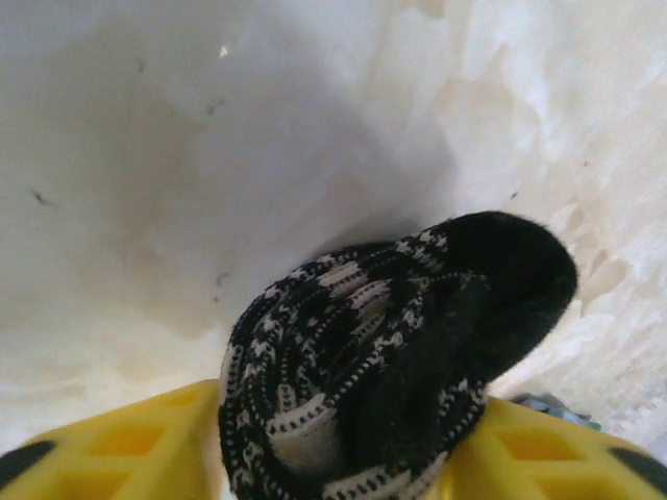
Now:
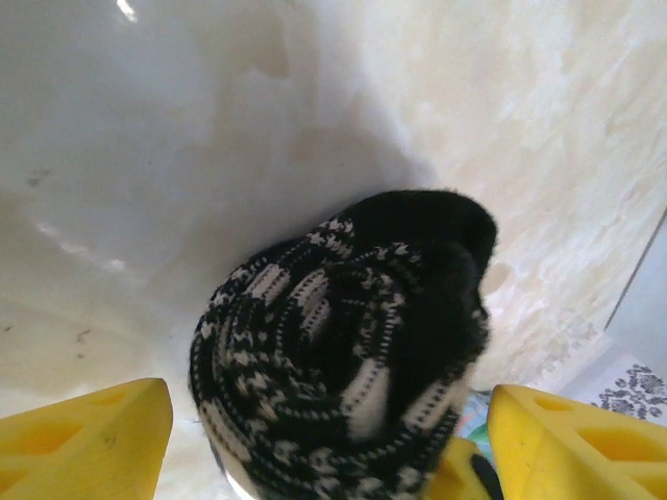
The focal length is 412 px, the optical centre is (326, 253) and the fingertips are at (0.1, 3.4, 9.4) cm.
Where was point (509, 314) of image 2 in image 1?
[620, 324]
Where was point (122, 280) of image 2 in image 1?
[262, 225]
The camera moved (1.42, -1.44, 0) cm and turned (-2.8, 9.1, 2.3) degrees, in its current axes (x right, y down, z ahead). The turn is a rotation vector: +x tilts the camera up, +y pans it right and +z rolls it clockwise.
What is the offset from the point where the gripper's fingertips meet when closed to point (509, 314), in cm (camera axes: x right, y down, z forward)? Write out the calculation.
Match in image 1: (620, 324)
Lens distortion: small
With the camera's turn undone = (620, 324) rotated by (2.8, -9.1, -2.3) degrees = (531, 288)
Parallax in y = 288 - 314 = -26 px
Pixels from centre = 288 - 253 = 35 px
Depth = (focal length * move down - pixels from centre * move ahead) / parallax = (412 * (-1.44) - 35 * 0) / (-26) = (-593.28 - 0) / (-26) = -593.28 / (-26) = 22.8 cm
Right of the camera = (x - centre x) * depth / focal length = (509 - 326) * 22.8 / 412 = 10.1 cm
Down from the camera = (y - centre y) * depth / focal length = (314 - 253) * 22.8 / 412 = 3.4 cm
From the fingertips = (right, down, depth) - fingertips = (10.1, 3.4, 22.8) - (0.1, 3.4, 9.4) = (10.0, 0.0, 13.4) cm
Between the fingers? no
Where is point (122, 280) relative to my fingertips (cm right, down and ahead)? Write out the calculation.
Match in image 1: (262, 225)
Lens distortion: small
With the camera's turn undone = (262, 225) rotated by (2.8, -9.1, -2.3) degrees = (191, 207)
Parallax in y = 207 - 280 = -73 px
Pixels from centre = 207 - 253 = -46 px
Depth = (focal length * move down - pixels from centre * move ahead) / parallax = (412 * (-1.44) - (-46) * 0) / (-73) = (-593.28 - 0) / (-73) = -593.28 / (-73) = 8.1 cm
Right of the camera = (x - centre x) * depth / focal length = (122 - 326) * 8.1 / 412 = -4.0 cm
Down from the camera = (y - centre y) * depth / focal length = (280 - 253) * 8.1 / 412 = 0.5 cm
From the fingertips = (right, down, depth) - fingertips = (-4.0, 0.5, 8.1) - (0.1, 3.4, 9.4) = (-4.1, -2.9, -1.3) cm
Between the fingers? no
